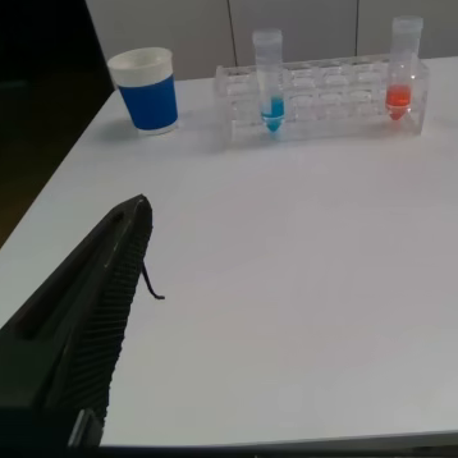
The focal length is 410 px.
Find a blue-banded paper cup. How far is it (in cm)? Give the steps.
Position in the image: (140, 67)
Edges: (138, 48), (147, 134)
Span in the image = √((147 − 138)² + (134 − 48)²) = 86 px
Actual span ≈ 10.8 cm
Distance = focal length × actual span / span in the image = 410 × 10.8 / 86 = 51.5 cm
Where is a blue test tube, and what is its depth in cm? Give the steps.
Position in the image: (268, 37)
Edges: (267, 29), (269, 129)
Span in the image = √((269 − 267)² + (129 − 29)²) = 100 px
Actual span ≈ 10.6 cm
Distance = focal length × actual span / span in the image = 410 × 10.6 / 100 = 43.5 cm
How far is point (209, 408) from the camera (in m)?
0.26
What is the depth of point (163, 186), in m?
0.45
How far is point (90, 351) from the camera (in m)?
0.08
